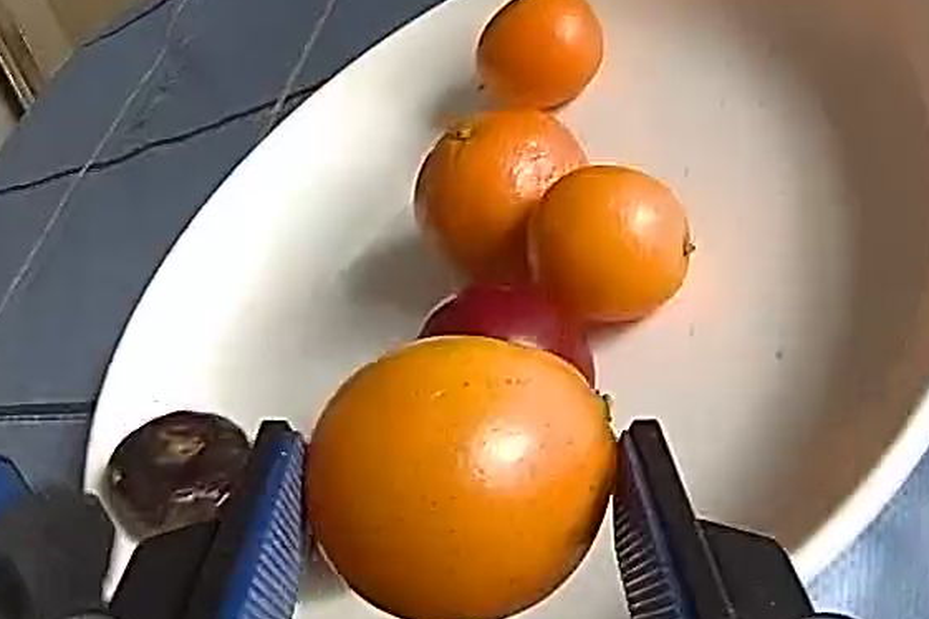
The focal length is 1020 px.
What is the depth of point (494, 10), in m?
0.347
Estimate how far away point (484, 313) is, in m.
0.215
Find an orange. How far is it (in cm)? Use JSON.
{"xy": [461, 457], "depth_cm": 11.3}
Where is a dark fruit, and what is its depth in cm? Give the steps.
Pixel: (489, 308)
Opposite edges: (444, 302), (589, 344)
Apparent size = sqrt((589 - 444)^2 + (344 - 302)^2) = 151 px
Actual size: about 3.3 cm
Distance from the camera = focal length * actual size / apparent size = 1020 * 3.3 / 151 = 22.3 cm
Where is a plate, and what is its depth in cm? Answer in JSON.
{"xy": [802, 76], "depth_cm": 26.4}
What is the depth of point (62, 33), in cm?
141.9
